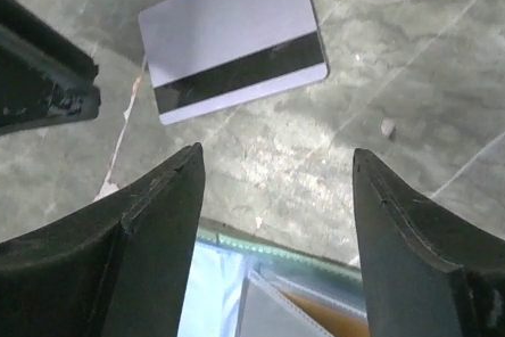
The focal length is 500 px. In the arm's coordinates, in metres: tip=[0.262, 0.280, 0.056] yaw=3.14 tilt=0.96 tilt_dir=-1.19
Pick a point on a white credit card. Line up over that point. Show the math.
White credit card: at (230, 35)
Where the gripper would land: (335, 144)
Error right in the picture ≈ -0.047 m
Error up in the picture ≈ 0.044 m
Picture right, in the arm's axes = (cos(yaw), sin(yaw)) = (cos(3.14), sin(3.14)) = (-1.000, 0.002)
Picture up, in the arm's axes = (-sin(yaw), cos(yaw)) = (-0.002, -1.000)
Move = error right × picture right + error up × picture up = -0.047 × (-1.000, 0.002) + 0.044 × (-0.002, -1.000) = (0.047, -0.044) m
New position = tip + move = (0.262, 0.280) + (0.047, -0.044) = (0.309, 0.236) m
Distance to move = √(0.047² + (-0.044)²) = 0.064 m
Already lined up (within 0.02 m)? 0.064 ≥ 0.02, so no
